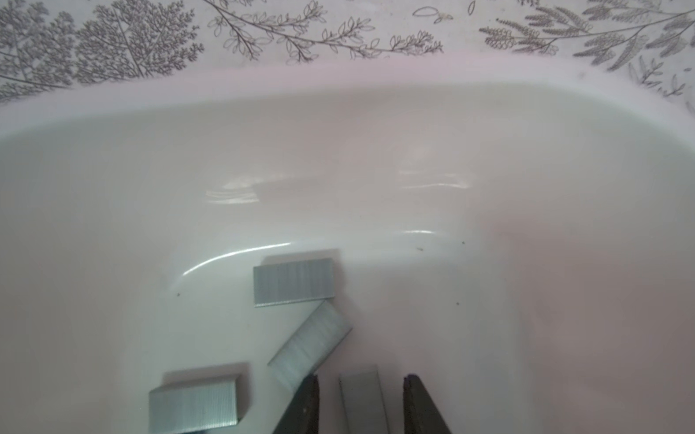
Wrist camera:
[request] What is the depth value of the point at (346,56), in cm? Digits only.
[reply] 13
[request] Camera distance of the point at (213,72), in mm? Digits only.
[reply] 129
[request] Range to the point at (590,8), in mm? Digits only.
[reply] 132
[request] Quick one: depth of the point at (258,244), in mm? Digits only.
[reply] 106
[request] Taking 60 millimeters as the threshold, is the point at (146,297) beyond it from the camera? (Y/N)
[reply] Y
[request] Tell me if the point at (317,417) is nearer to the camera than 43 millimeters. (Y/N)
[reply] N
